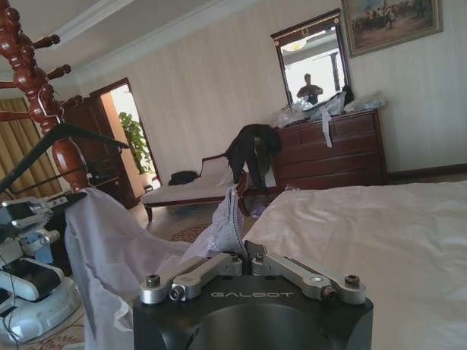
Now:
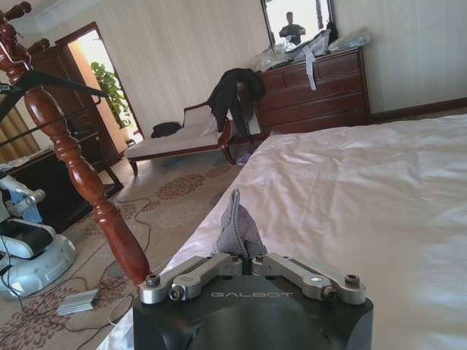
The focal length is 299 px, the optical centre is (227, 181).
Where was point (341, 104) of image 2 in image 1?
[357, 162]
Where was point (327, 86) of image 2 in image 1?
[343, 144]
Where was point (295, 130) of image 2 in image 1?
[310, 187]
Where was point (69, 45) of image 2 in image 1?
[102, 96]
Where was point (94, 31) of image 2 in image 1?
[125, 85]
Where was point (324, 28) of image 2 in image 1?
[340, 90]
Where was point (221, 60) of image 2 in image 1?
[240, 115]
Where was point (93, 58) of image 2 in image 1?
[121, 109]
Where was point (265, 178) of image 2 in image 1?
[277, 234]
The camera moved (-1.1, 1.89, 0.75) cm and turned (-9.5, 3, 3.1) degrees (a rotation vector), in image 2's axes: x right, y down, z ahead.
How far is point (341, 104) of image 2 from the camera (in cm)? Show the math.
Same point in image 1: (357, 162)
Lens distortion: small
With the camera's turn undone = (357, 162) rotated by (9.5, -3, -3.1) degrees = (339, 105)
Shift in x = 339 - 341 = -2 px, too small to triangulate
Depth ≈ 296.6 cm
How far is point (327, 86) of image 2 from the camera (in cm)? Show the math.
Same point in image 1: (343, 144)
Lens distortion: small
With the camera's turn undone = (343, 144) rotated by (9.5, -3, -3.1) degrees = (326, 87)
Shift in x = 326 - 327 = -1 px, too small to triangulate
Depth ≈ 293.6 cm
